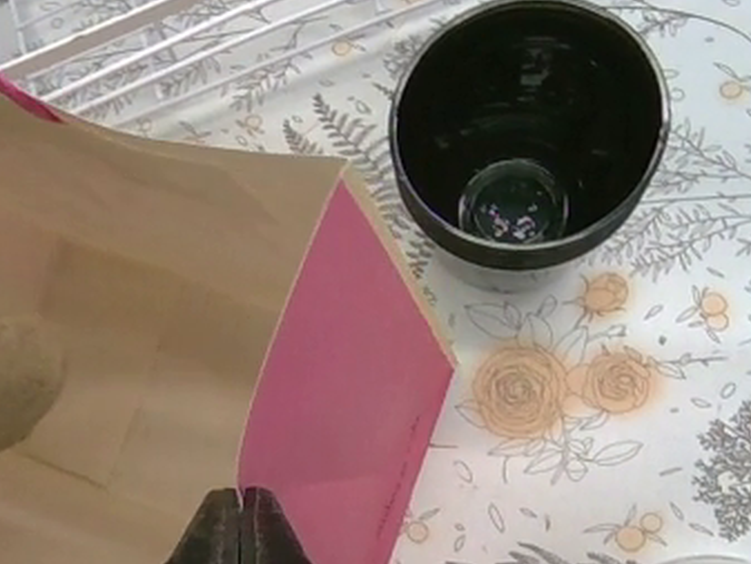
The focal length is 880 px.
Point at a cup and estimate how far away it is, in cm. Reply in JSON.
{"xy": [529, 123], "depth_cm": 35.1}
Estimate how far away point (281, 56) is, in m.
0.435
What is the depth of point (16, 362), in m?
0.130
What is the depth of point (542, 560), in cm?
37.8
